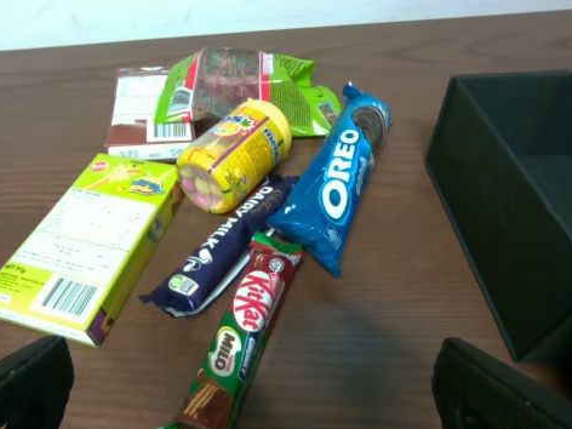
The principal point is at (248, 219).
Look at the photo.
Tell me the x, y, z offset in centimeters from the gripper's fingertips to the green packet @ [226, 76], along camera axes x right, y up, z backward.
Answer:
-2.3, 17.6, -30.0
